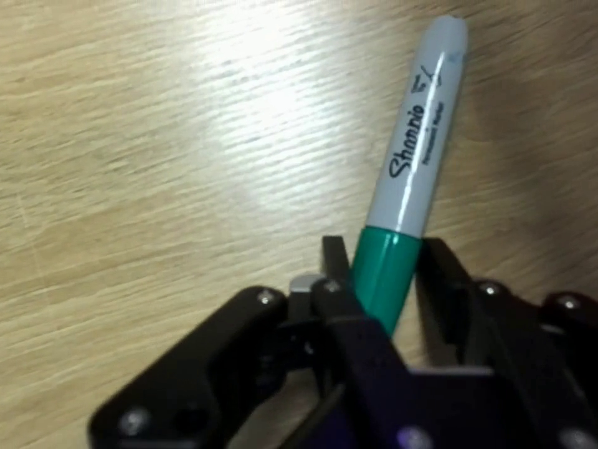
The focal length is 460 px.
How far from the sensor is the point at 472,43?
18.5cm

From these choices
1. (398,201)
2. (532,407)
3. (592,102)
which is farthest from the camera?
(592,102)

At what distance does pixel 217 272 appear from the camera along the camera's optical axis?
17.3 cm

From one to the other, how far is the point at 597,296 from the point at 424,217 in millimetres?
74

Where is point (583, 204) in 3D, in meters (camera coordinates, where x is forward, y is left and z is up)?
(0.177, -0.109, 0.008)

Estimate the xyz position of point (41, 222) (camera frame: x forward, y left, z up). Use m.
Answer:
(0.176, 0.100, 0.001)

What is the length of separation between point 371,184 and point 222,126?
0.063m

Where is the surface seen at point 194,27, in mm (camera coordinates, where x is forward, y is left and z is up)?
(186, 43, 81)

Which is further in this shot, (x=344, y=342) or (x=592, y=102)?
(x=592, y=102)

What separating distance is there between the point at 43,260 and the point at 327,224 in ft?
0.360

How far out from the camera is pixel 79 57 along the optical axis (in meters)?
0.185

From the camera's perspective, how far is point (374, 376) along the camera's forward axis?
8.5 cm

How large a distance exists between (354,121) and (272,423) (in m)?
0.119

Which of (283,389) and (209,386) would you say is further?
(283,389)

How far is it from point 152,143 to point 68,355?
0.086 meters

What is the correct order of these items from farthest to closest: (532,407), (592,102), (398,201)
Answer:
1. (592,102)
2. (398,201)
3. (532,407)

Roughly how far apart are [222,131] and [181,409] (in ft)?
0.397

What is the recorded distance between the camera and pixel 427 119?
168 mm

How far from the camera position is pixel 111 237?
175mm

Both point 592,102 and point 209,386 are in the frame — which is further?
point 592,102

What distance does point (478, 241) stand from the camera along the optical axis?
0.574 ft

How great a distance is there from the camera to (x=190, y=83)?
0.600 ft

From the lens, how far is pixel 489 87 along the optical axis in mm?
183
